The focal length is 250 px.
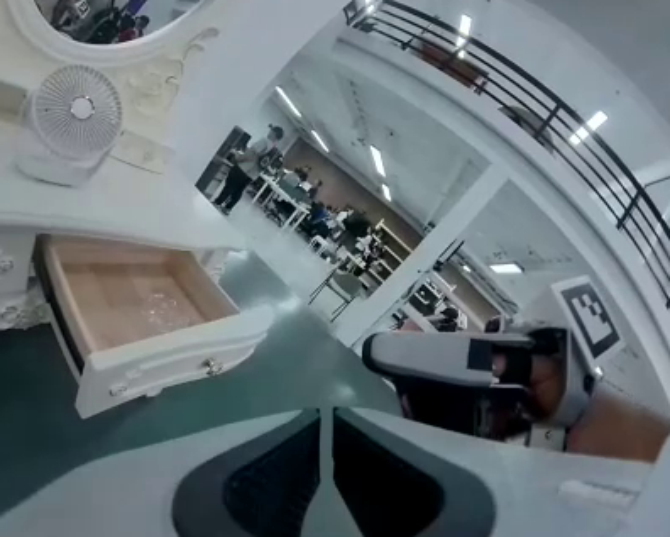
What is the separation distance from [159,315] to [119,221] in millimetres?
185

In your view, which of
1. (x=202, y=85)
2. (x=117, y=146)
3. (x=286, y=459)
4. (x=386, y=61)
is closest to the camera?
(x=286, y=459)

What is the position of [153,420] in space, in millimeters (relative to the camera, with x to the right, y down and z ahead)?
(-622, 513, 673)

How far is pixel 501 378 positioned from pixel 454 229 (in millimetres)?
2061

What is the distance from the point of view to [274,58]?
702 mm

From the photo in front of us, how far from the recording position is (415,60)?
6.708 ft

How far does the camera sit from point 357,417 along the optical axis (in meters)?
0.088

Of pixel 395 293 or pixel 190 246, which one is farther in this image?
pixel 395 293

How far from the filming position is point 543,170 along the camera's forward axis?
69.51 inches

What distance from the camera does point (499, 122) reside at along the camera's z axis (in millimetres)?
1852

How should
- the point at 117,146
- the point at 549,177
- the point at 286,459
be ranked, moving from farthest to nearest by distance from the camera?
1. the point at 549,177
2. the point at 117,146
3. the point at 286,459

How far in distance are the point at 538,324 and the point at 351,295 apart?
3.149m

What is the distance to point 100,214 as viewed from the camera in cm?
28.1

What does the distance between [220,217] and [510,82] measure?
2.877 m

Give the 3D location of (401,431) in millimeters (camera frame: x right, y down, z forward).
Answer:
(23, 56, 77)

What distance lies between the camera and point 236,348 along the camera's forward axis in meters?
0.349

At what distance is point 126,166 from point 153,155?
0.072 m

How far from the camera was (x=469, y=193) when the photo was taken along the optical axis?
1.947 metres

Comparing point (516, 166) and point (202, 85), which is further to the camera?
point (516, 166)

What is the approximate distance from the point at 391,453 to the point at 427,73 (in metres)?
2.836

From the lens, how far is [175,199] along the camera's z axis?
1.686 ft

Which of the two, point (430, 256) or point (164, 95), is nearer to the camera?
point (164, 95)

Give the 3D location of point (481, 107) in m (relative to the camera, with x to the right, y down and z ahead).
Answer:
(1.280, -1.429, 1.893)
